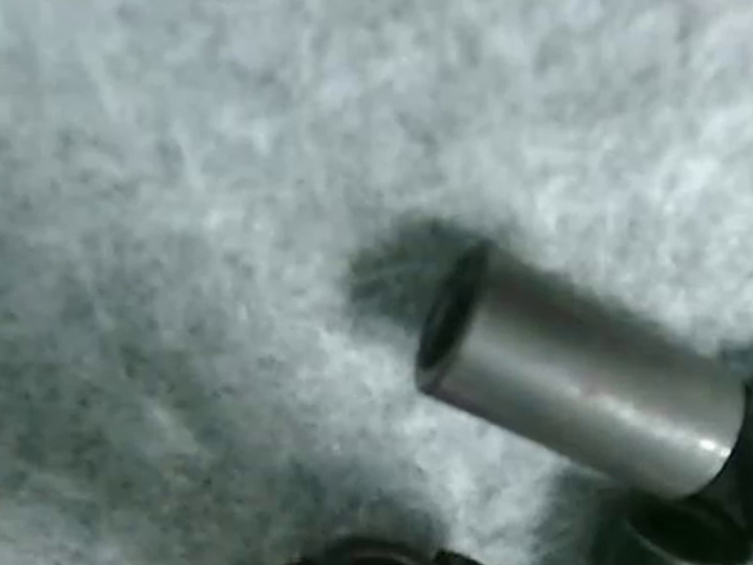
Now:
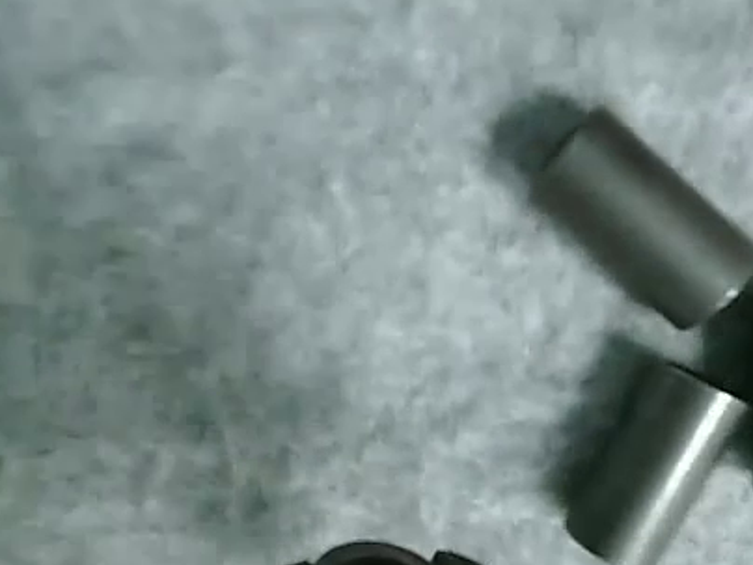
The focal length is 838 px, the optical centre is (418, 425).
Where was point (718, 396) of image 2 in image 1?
out of view
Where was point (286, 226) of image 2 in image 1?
[115, 454]
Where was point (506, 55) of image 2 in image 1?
[336, 188]
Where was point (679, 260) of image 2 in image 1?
[637, 448]
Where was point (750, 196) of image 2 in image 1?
[713, 287]
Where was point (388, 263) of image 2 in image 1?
[262, 464]
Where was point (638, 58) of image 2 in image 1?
[527, 150]
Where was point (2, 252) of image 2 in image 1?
out of view
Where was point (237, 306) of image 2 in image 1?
[92, 548]
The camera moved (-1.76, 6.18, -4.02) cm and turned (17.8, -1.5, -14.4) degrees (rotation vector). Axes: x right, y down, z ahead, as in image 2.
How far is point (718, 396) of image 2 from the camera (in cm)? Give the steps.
In image 1: out of view, so can't triangulate
Depth by eye ~ 13.1 cm
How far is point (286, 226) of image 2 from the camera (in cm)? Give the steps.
In image 1: (115, 454)
Lens distortion: small
Corrected for the turn = (115, 454) rotated by (-17.8, 1.5, 14.4) degrees = (95, 643)
Parallax in y = 643 - 226 = 417 px
Pixels from centre = 643 - 425 = 218 px
Depth = (focal length * move down - pixels from centre * move ahead) / parallax = (838 * 6.18 - 218 * (-4.02)) / 417 = (5178.84 - (-876.36)) / 417 = 6055.2 / 417 = 14.5 cm
